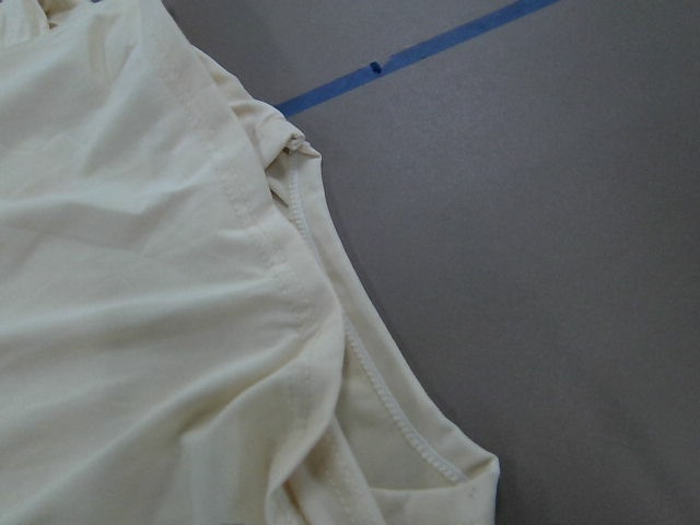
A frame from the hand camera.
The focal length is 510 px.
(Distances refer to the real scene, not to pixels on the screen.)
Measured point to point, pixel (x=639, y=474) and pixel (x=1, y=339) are 260 mm apart.
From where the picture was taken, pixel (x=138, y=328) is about 211 mm away.
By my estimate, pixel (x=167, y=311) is 211 mm from the camera.
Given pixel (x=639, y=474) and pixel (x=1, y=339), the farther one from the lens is pixel (x=1, y=339).
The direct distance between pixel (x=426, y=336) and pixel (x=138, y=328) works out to 119 mm.
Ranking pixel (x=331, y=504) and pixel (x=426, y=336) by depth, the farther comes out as pixel (x=426, y=336).
